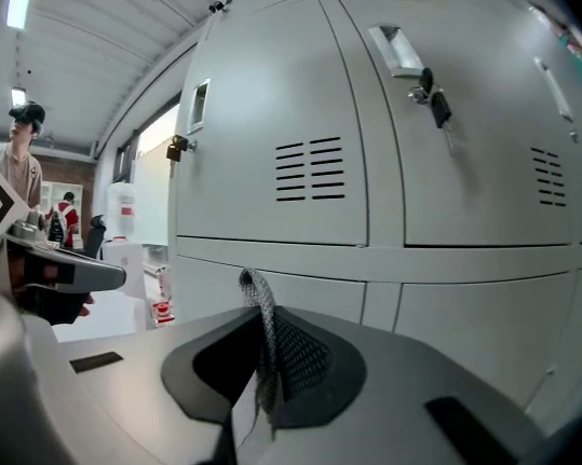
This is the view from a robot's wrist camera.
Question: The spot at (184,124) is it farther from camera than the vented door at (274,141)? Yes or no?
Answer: Yes

